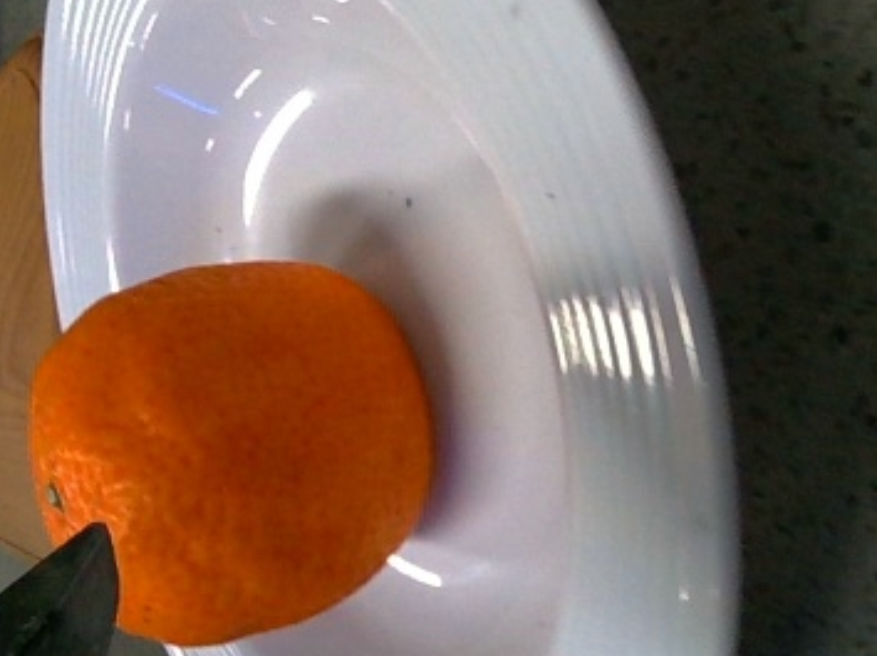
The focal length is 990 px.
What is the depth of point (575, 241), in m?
0.112
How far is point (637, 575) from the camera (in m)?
0.117
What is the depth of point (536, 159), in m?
0.115
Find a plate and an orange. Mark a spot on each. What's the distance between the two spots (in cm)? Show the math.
Plate: at (330, 45), depth ≈ 17.7 cm
Orange: at (231, 414), depth ≈ 15.8 cm
Offset across the image ≈ 6.6 cm
Depth offset = 17.7 - 15.8 = 1.9 cm
Straight-line distance = √(offset across the image² + depth offset²) = √(6.6² + 1.9²) = 6.9 cm
